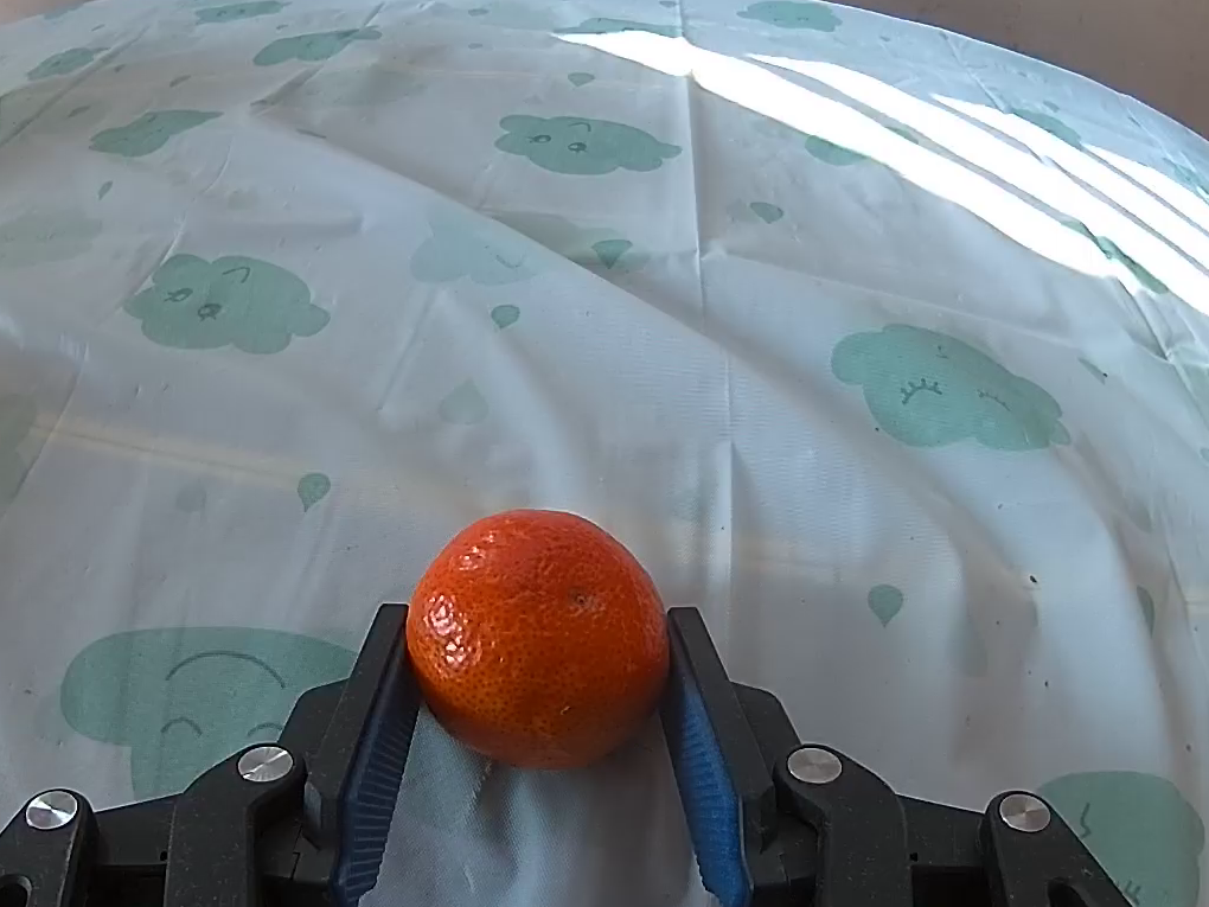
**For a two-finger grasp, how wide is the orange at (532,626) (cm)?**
~3.8 cm

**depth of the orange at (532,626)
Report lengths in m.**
~0.098 m

